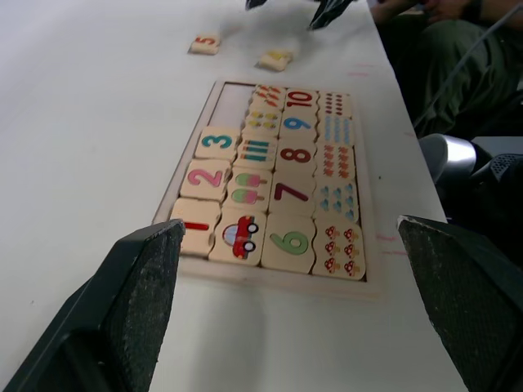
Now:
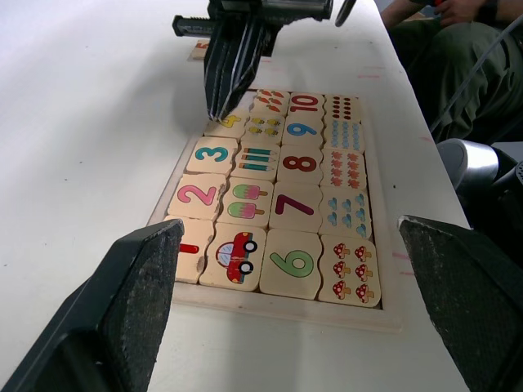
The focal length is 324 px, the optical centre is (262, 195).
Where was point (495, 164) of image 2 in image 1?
[473, 158]
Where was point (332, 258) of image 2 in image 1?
[324, 239]
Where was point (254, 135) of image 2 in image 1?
[254, 128]
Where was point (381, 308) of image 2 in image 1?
[365, 280]
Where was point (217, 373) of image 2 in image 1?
[227, 334]
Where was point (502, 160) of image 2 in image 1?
[479, 154]
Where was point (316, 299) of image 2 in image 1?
[310, 273]
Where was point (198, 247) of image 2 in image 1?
[208, 225]
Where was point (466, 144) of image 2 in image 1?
[447, 139]
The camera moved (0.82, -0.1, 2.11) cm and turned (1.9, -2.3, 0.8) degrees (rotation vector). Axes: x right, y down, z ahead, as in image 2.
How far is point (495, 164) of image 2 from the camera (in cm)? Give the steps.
Same point in image 1: (473, 158)
Lens distortion: small
Corrected for the turn = (473, 158) rotated by (-1.9, 2.3, -0.8) degrees = (491, 165)
Parallax in x = 491 - 495 = -4 px, too small to triangulate
Estimated depth ≈ 37.5 cm
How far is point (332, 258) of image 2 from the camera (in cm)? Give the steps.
Same point in image 1: (324, 239)
Lens distortion: small
Corrected for the turn = (324, 239) rotated by (-1.9, 2.3, -0.8) degrees = (339, 249)
Parallax in y = 249 - 258 = -9 px, too small to triangulate
Estimated depth ≈ 16.2 cm
